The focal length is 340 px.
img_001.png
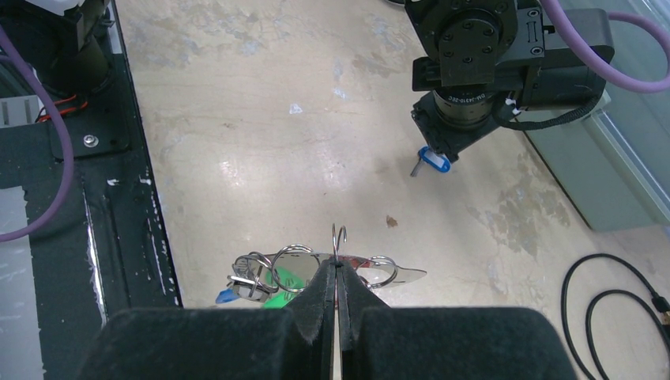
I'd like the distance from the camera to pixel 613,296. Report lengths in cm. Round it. About 48 cm
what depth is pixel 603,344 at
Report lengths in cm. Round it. About 45 cm
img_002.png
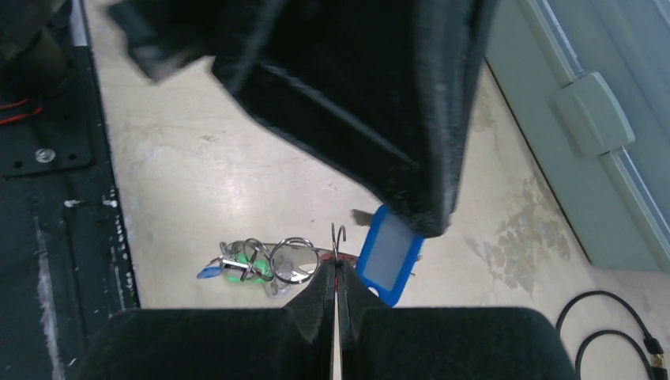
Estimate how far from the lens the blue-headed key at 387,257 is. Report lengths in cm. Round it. About 13 cm
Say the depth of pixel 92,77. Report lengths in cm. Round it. About 34 cm
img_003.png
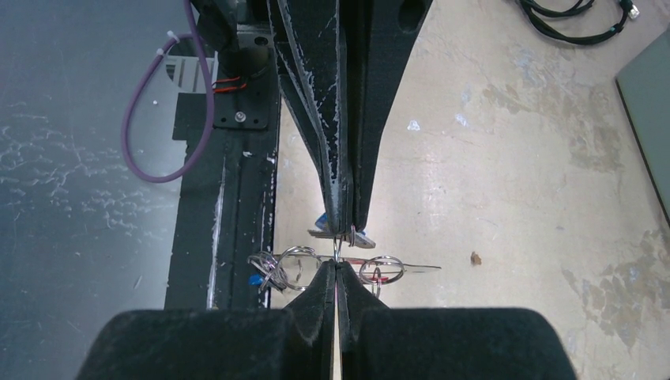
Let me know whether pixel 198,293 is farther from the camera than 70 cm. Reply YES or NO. NO
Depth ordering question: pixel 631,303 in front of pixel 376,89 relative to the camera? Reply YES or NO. NO
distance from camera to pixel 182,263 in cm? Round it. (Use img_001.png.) About 35 cm
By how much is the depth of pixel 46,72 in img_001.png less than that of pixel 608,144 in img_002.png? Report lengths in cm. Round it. 6 cm
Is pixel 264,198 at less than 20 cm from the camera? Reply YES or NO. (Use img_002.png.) NO
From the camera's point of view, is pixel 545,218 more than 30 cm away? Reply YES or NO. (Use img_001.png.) YES
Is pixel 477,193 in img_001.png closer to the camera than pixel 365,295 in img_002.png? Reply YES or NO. NO
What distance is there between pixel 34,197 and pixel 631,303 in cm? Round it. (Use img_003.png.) About 73 cm
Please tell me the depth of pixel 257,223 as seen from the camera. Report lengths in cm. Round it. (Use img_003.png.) About 41 cm
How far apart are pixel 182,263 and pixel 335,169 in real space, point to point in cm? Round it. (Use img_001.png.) About 20 cm
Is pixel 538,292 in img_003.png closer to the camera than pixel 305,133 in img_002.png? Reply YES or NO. NO
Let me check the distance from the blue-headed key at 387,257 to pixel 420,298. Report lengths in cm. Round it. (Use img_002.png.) About 29 cm
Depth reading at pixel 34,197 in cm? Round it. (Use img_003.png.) About 39 cm
